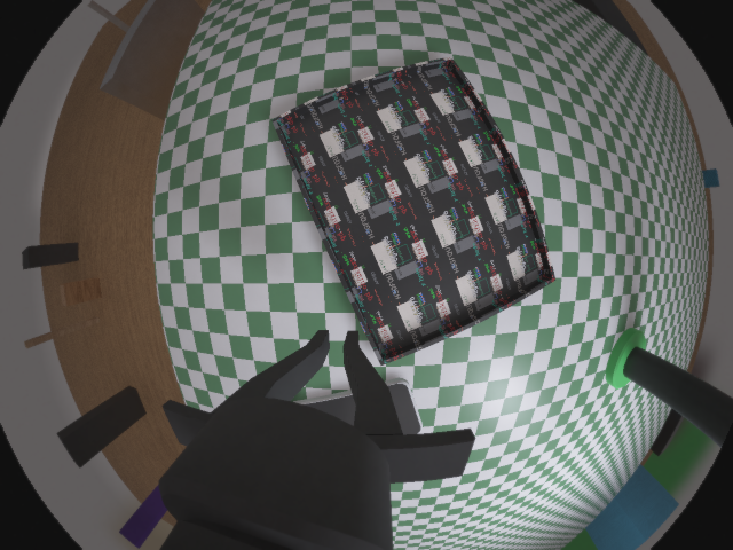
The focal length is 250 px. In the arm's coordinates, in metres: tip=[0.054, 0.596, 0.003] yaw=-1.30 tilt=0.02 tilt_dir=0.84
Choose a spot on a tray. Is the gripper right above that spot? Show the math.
Tray: pixel (416, 204)
Where the gripper would land: (347, 317)
Error right in the image ~ 0.058 m
Error up in the image ~ 0.096 m
Image right, in the arm's axes = (cos(yaw), sin(yaw)) = (cos(-1.30), sin(-1.30)) = (0.267, -0.964)
Image up, in the arm's axes = (-sin(yaw), cos(yaw)) = (0.964, 0.267)
Move = error right * image right + error up * image up = 0.058 * (0.267, -0.964) + 0.096 * (0.964, 0.267) = (0.108, -0.030) m
New position = tip + move = (0.054, 0.596) + (0.108, -0.030) = (0.162, 0.566) m
Length of the move = sqrt(0.108**2 + (-0.030)**2) = 0.112 m
Lined up (within 0.02 m)? 0.112 >= 0.02, so no
